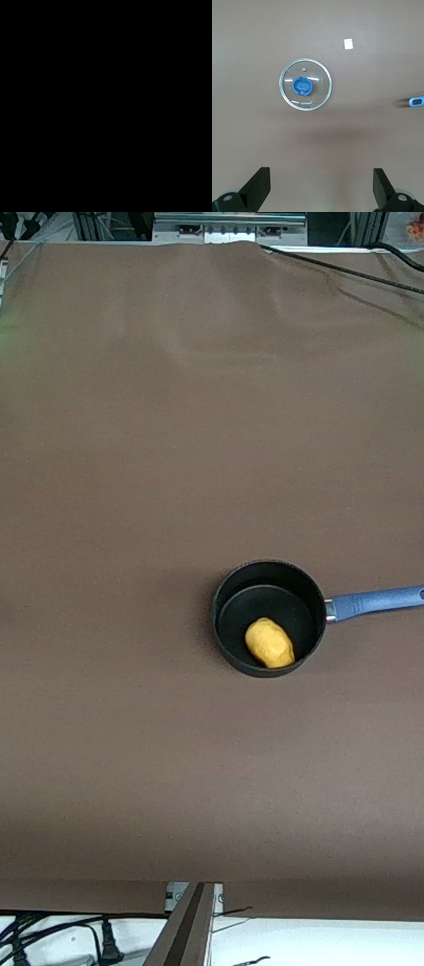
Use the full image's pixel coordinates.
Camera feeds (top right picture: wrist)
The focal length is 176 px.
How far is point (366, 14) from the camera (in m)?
0.531
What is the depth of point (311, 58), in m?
0.564
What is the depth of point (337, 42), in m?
0.551
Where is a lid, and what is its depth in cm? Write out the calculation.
Position in the image: (306, 84)
Edges: (287, 65), (324, 102)
Size in pixels = sqrt((324 - 287)**2 + (102 - 65)**2) = 52 px
Physical size ~ 17.1 cm
Distance from the camera = focal length * physical size / size in pixels = 176 * 17.1 / 52 = 57.9 cm
